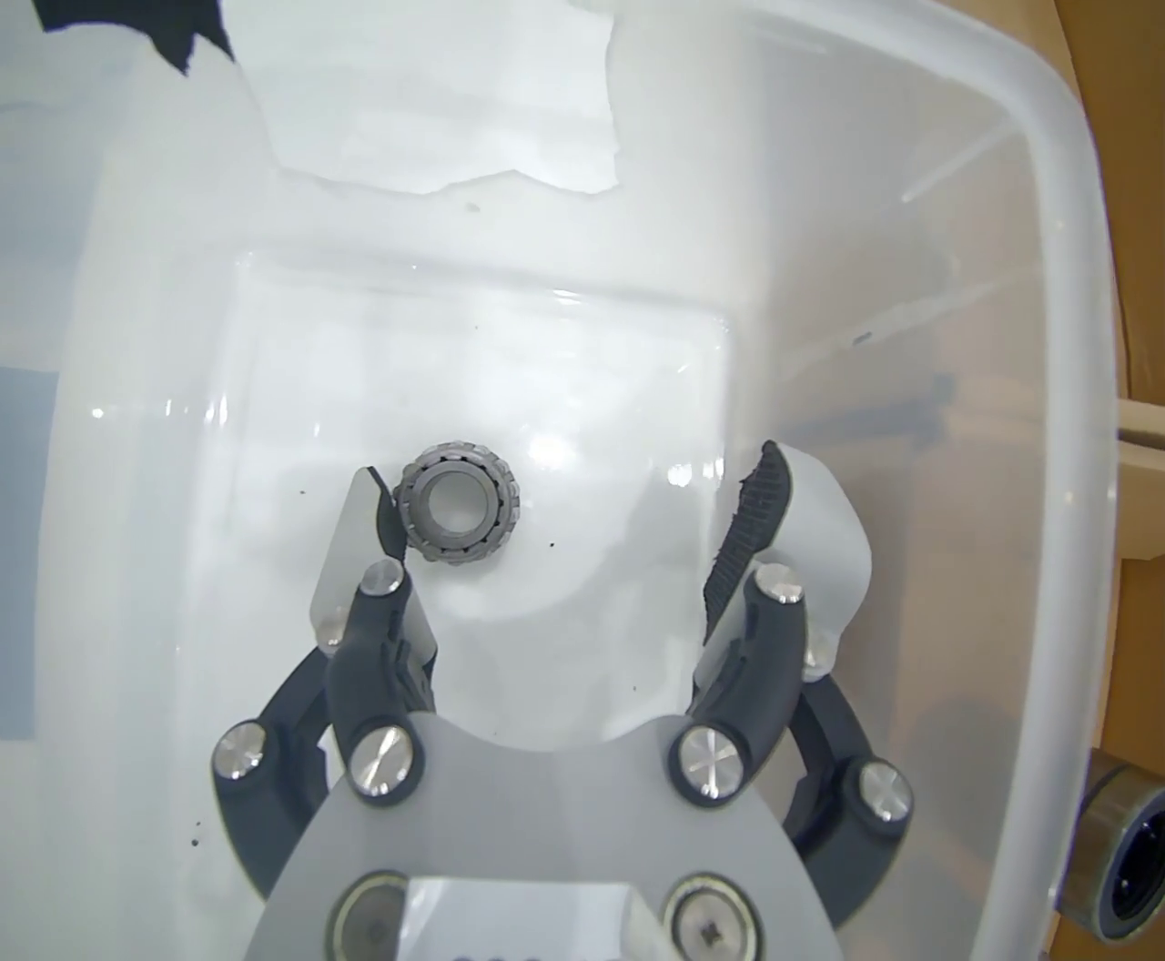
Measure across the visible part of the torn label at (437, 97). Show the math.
Actual span ≈ 12.1 cm
Edges: (256, 97), (608, 97)
Apparent span = 608 − 256 = 352 px
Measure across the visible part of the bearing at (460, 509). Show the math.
Actual span ≈ 3.6 cm
Edges: (442, 443), (474, 561)
Apparent span = √((474 − 442)² + (561 − 443)²) = 122 px
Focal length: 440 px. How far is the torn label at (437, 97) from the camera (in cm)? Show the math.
Depth = focal length × actual span / apparent span = 440 × 12.1 / 352 = 15.1 cm
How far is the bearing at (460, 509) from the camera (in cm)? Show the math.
Depth = focal length × actual span / apparent span = 440 × 3.6 / 122 = 13.0 cm
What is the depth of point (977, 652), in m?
0.071
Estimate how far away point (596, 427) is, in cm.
14.6
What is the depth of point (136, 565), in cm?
12.5
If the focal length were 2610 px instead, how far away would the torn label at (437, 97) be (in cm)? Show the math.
Depth = focal length × actual span / apparent span = 2610 × 12.1 / 352 = 89.7 cm
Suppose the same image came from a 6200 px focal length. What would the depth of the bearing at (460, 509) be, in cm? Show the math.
Depth = focal length × actual span / apparent span = 6200 × 3.6 / 122 = 183.0 cm
